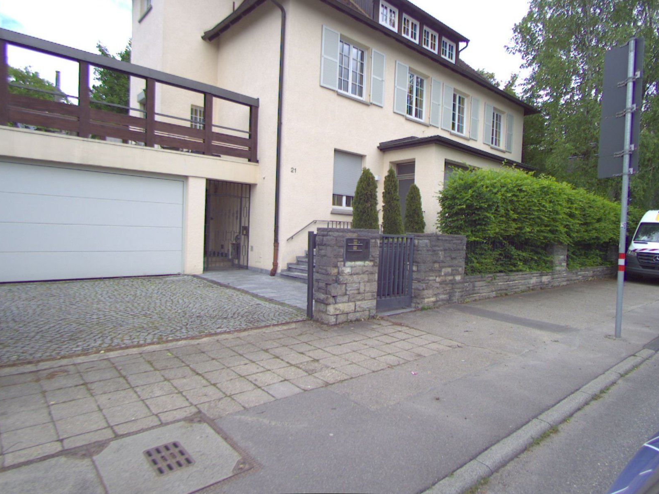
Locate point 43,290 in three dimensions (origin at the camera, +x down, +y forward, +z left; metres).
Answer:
(0.78, 7.59, 5.32)

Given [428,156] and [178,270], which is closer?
[178,270]

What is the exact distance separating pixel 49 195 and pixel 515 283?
1092cm

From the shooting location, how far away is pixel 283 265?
36.5 ft

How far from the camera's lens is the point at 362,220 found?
391 inches

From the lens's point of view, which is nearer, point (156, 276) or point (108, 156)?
point (108, 156)

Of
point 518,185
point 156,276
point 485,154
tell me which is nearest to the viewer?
point 518,185

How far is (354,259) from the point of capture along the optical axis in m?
6.40

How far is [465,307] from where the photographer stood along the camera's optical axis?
25.9 ft

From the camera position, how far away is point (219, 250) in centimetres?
1383

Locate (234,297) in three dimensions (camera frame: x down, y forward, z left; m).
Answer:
(0.96, 8.01, 1.86)

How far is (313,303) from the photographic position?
21.3 ft

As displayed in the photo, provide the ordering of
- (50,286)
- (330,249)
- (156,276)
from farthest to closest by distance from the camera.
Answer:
(156,276) → (50,286) → (330,249)

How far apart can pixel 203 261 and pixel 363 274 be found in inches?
306

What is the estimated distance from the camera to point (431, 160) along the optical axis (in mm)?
12231

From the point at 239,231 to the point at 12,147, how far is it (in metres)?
5.78

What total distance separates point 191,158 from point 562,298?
9731mm

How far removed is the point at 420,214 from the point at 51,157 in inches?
351

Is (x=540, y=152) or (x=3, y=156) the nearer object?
(x=3, y=156)

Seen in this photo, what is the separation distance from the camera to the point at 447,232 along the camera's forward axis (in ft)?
27.1

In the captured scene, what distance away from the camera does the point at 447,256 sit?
26.6 ft

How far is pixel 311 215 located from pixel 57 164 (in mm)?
6166

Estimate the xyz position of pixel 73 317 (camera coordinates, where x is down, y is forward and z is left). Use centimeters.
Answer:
(101, 606, 379)
